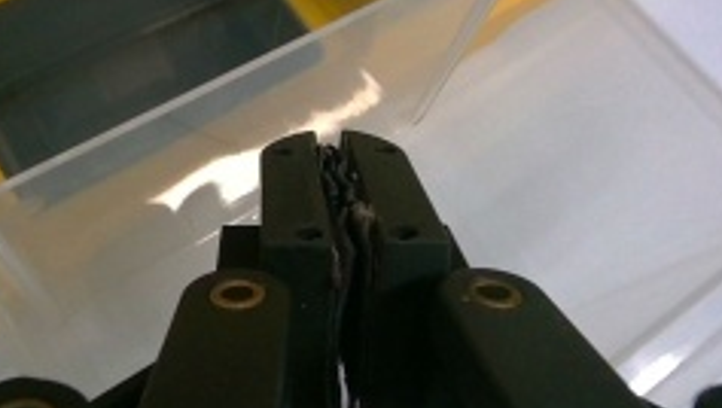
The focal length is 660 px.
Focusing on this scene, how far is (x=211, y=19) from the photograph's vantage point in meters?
0.204

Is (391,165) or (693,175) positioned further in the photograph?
(693,175)

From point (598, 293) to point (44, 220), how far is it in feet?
0.553

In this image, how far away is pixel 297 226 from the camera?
81mm

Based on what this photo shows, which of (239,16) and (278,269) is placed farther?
(239,16)

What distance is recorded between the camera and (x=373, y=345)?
8.2 cm

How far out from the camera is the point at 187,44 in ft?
0.658

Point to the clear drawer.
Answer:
(470,108)

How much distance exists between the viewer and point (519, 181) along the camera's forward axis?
0.227 m

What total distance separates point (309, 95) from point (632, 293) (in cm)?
13.6

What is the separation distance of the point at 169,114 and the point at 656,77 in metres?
0.208

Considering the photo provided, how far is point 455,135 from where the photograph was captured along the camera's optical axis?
0.753 ft

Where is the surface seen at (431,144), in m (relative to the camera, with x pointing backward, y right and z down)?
(-0.226, 0.022, -0.020)

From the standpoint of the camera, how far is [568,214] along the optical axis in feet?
0.742

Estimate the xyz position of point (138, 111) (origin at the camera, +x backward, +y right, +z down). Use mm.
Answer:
(-193, -68, -28)

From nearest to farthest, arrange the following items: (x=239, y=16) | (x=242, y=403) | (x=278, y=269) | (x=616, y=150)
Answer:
1. (x=242, y=403)
2. (x=278, y=269)
3. (x=239, y=16)
4. (x=616, y=150)

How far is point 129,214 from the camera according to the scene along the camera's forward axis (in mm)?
134

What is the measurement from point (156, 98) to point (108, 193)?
0.280 ft
